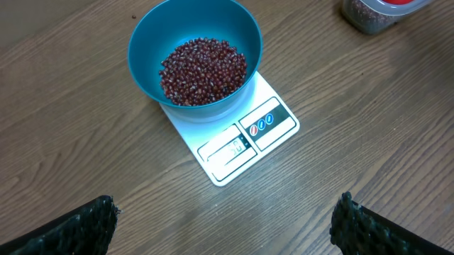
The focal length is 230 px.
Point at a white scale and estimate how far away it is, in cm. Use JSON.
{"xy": [230, 138], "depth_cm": 33.1}
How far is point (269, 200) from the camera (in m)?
0.320
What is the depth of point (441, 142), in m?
0.333
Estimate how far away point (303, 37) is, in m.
0.400
